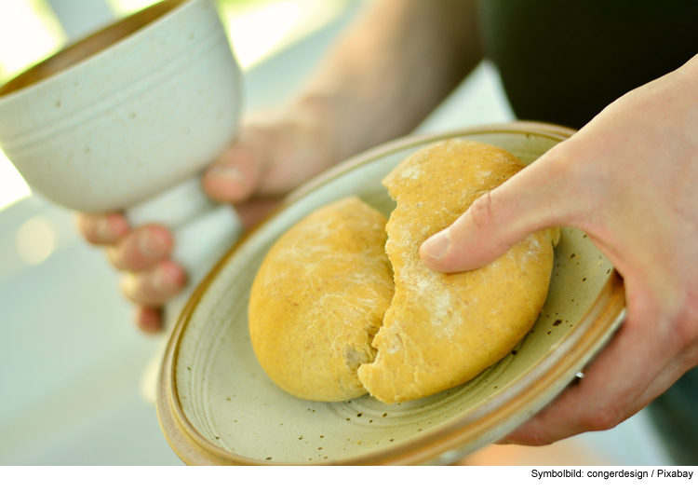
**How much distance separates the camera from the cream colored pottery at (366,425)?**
281 mm

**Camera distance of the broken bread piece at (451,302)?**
268 mm

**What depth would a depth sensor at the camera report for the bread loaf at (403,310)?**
273 mm

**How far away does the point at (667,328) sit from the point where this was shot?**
251 mm

